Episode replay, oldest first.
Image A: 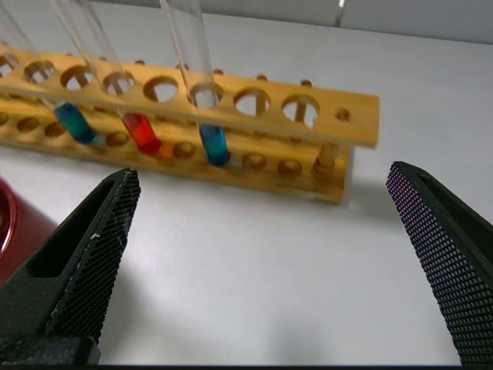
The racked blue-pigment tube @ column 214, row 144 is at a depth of 24.6 centimeters.
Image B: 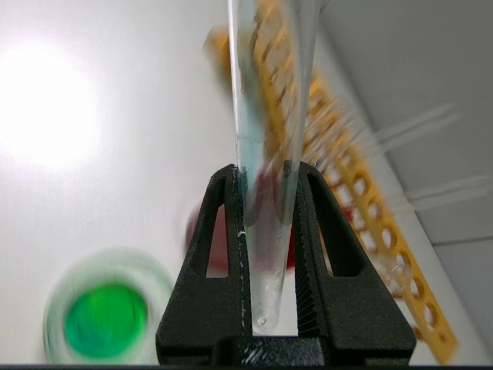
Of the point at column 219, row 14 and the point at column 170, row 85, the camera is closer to the point at column 170, row 85.
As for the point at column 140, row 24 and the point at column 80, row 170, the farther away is the point at column 140, row 24.
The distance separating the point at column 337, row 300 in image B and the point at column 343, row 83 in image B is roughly 45.7 centimeters.
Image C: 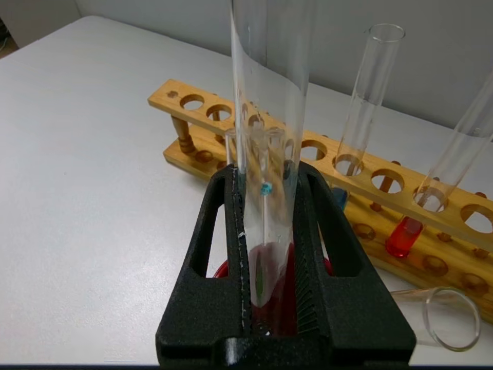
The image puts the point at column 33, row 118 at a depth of 43.2 centimeters.
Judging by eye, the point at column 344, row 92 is 45.2 centimeters from the camera.
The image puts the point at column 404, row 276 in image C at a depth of 27.6 centimeters.
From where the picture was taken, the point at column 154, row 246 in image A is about 25.3 centimeters away.
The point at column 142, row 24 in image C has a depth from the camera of 58.2 centimeters.
